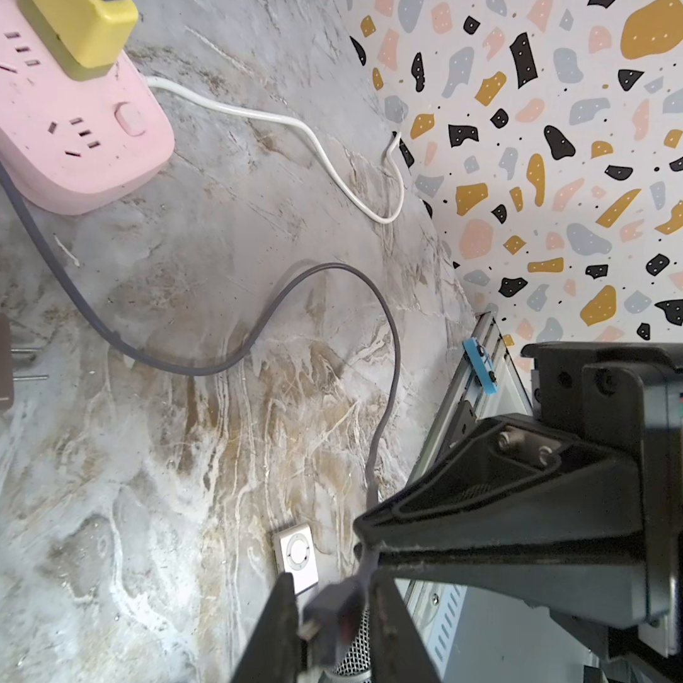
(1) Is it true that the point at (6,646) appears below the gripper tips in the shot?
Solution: yes
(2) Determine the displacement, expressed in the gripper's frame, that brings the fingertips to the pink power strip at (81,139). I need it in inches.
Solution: left 5 in / up 3 in / forward 7 in
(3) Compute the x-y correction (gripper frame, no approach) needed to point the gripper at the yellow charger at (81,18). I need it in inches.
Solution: left 5 in / up 5 in
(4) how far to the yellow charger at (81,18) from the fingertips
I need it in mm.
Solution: 258 mm
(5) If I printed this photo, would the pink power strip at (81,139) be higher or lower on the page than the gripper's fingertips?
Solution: higher
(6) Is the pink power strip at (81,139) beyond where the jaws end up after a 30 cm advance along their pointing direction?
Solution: no
